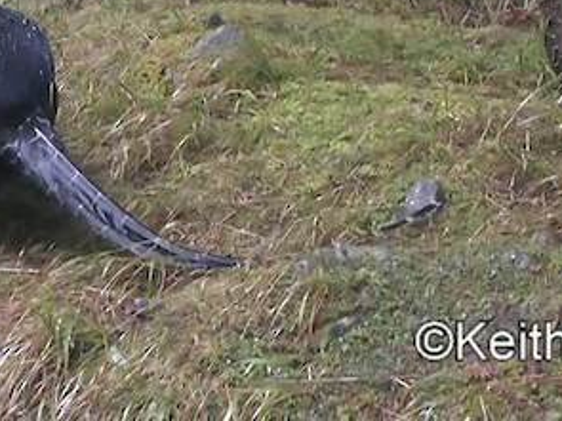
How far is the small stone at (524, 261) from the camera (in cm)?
429.7
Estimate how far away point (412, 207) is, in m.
4.695
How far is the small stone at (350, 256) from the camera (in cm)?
435.2
